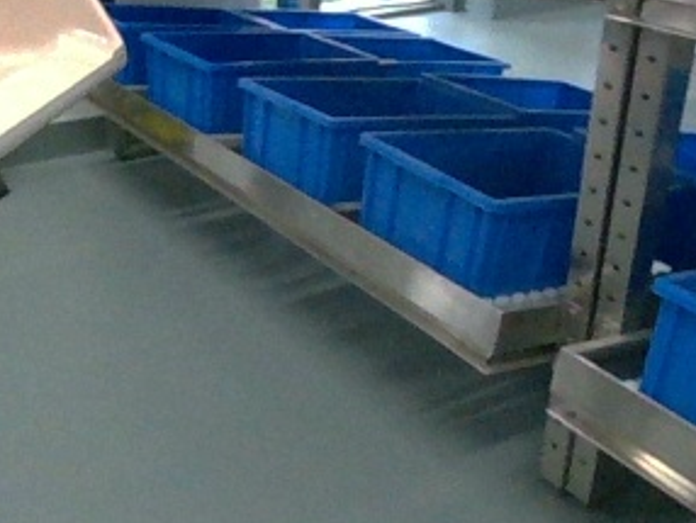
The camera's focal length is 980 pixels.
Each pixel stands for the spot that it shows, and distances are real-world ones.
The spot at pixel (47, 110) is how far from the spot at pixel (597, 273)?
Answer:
About 1.28 m
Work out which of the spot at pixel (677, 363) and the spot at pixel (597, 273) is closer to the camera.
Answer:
The spot at pixel (677, 363)
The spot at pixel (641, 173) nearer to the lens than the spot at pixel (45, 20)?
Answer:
No
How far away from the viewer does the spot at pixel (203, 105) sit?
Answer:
About 2.27 m
